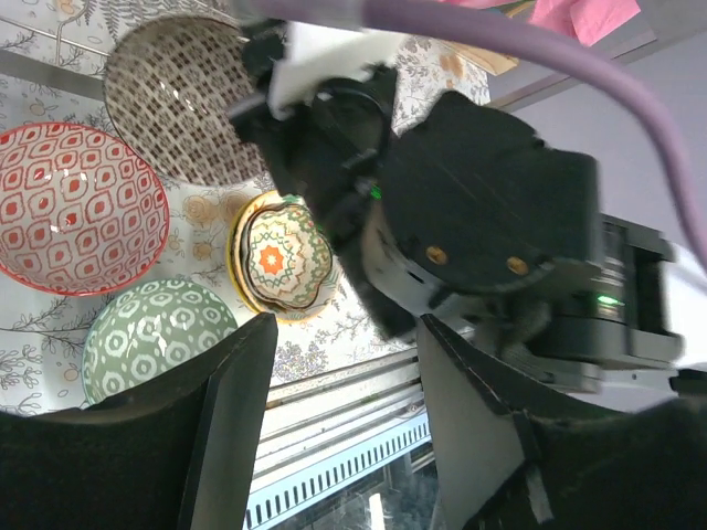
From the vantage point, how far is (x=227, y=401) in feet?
0.305

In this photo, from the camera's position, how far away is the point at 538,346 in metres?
0.181

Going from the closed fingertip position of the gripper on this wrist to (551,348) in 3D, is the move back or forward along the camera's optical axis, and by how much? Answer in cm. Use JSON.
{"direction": "forward", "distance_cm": 2.9}

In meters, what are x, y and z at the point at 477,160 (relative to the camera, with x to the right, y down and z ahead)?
(0.036, -0.033, 0.127)

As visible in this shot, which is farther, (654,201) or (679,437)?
(654,201)

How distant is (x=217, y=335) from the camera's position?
0.360 meters

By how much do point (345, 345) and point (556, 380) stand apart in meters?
0.346

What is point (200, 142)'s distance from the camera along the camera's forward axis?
12.43 inches

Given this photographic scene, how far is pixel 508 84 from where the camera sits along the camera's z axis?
88.5 centimetres

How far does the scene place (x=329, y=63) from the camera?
16.7 centimetres

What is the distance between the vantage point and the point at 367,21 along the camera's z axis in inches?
5.14

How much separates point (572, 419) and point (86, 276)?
0.334 m

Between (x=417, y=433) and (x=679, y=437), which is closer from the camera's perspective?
(x=679, y=437)

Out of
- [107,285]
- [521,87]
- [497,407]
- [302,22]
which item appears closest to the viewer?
[497,407]

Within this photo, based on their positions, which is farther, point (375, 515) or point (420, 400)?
point (420, 400)

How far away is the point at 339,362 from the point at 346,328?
0.135 ft

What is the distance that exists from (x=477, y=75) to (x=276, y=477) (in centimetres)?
78.7

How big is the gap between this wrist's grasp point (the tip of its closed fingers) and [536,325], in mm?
77

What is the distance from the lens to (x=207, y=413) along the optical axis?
3.20 inches

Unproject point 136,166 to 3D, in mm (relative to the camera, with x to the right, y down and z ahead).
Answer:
(-164, -78, 318)

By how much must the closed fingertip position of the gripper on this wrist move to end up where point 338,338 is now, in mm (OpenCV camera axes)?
(-16, 60, 355)

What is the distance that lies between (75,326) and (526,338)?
0.317m

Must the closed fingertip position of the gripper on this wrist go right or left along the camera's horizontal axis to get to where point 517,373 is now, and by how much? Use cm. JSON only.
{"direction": "right", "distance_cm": 4.0}

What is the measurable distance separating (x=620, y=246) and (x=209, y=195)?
0.347 meters

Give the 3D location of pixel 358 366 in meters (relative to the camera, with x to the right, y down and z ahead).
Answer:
(0.003, 0.115, 0.522)

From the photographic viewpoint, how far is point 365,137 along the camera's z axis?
194 mm

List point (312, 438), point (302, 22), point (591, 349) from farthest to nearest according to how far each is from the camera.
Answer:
point (312, 438) > point (591, 349) > point (302, 22)
